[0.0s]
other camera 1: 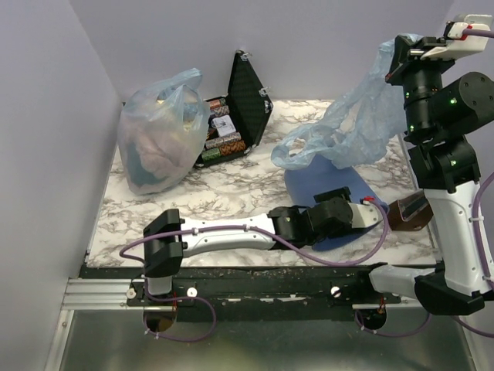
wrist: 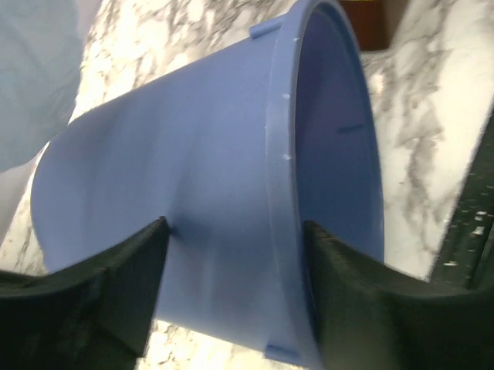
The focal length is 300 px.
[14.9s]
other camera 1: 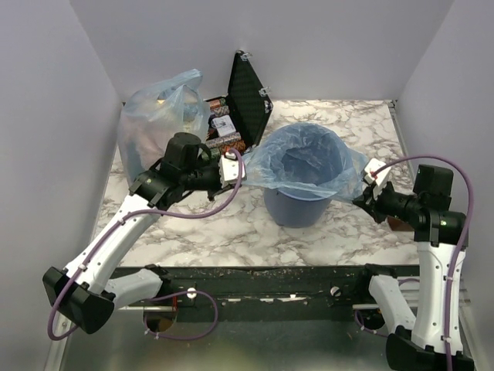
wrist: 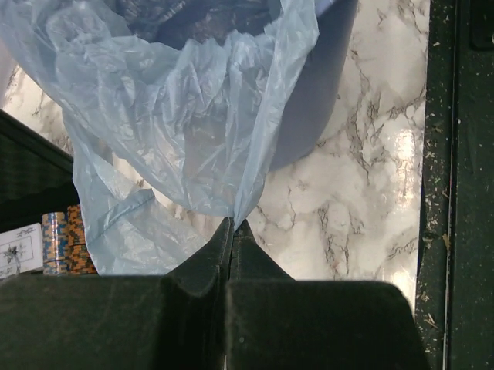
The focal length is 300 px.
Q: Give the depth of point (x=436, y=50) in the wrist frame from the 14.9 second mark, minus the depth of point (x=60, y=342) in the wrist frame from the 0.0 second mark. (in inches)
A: 13.2 inches
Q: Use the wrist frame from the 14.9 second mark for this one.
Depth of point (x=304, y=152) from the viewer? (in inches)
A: around 15.0 inches
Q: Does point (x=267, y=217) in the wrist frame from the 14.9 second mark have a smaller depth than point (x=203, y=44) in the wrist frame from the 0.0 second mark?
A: yes
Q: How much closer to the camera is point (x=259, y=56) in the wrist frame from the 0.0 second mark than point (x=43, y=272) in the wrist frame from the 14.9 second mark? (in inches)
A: 10.8 inches
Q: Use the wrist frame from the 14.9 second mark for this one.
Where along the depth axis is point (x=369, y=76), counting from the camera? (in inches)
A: around 15.9 inches
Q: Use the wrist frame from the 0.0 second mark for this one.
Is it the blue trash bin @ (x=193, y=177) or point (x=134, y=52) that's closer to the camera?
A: the blue trash bin @ (x=193, y=177)
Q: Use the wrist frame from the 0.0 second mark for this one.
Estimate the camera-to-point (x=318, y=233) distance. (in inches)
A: around 4.9 inches
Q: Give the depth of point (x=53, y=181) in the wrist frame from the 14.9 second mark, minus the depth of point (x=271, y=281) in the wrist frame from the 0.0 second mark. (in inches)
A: 11.6 inches
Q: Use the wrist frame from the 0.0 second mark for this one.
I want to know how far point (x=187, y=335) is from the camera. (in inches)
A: around 15.2 inches
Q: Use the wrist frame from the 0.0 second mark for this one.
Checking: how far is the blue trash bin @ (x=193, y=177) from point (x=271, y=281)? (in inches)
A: around 2.1 inches
